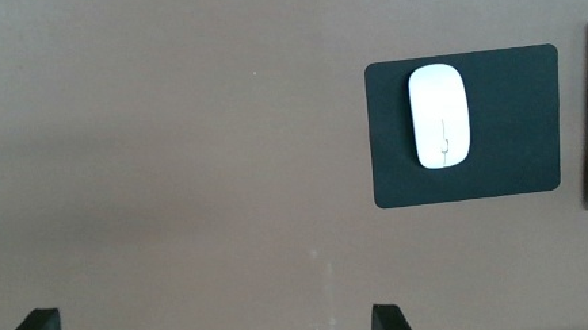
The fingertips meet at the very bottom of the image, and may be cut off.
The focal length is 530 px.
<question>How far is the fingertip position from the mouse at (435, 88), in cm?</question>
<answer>44</answer>
